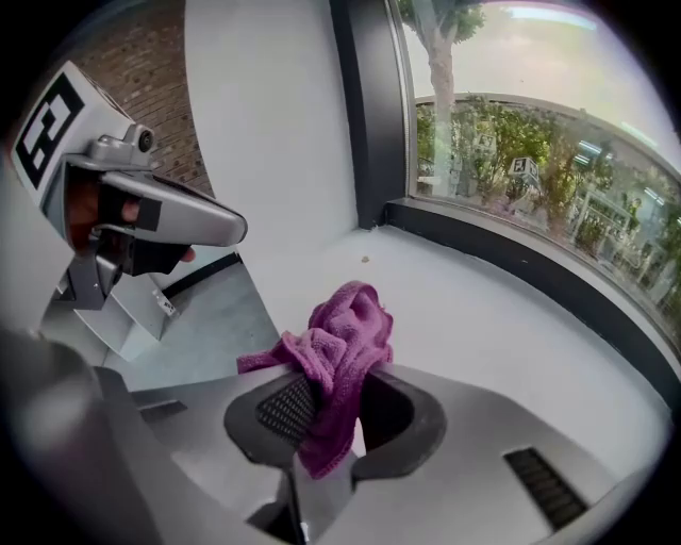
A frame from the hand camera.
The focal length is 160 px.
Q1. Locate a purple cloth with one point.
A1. x=344, y=339

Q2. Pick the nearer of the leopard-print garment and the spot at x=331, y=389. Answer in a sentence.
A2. I don't see any leopard-print garment in this image.

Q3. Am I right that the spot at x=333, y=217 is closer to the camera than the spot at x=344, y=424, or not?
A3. No

